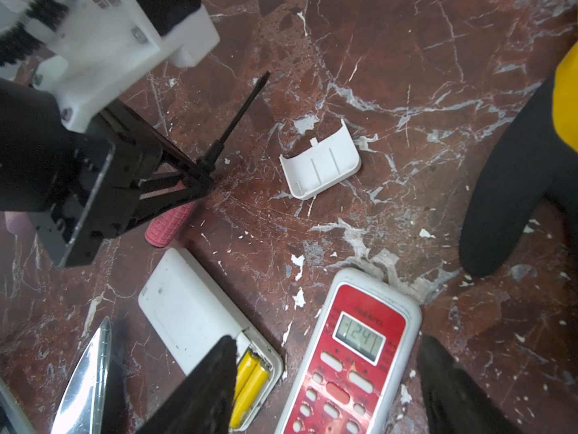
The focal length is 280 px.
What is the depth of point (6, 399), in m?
0.286
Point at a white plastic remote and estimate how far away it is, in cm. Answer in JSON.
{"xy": [193, 317], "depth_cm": 20.1}
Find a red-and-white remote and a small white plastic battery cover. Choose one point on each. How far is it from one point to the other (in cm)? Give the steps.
Red-and-white remote: at (349, 351), depth ≈ 15.8 cm
Small white plastic battery cover: at (320, 165), depth ≈ 20.5 cm
Difference in the image plane ≈ 10.5 cm
Depth difference = 20.5 − 15.8 = 4.7 cm
Distance = √(difference in the image plane² + depth difference²) = √(10.5² + 4.7²) = 11.5 cm
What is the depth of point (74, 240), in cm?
13.2
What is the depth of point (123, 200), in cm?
14.1
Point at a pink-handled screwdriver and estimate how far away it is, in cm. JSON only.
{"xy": [167, 224], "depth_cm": 22.4}
